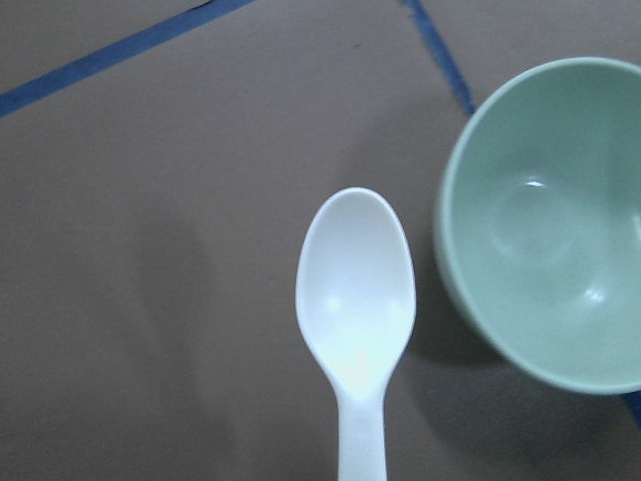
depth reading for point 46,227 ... 234 mm
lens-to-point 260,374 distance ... 235 mm
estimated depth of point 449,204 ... 199 mm
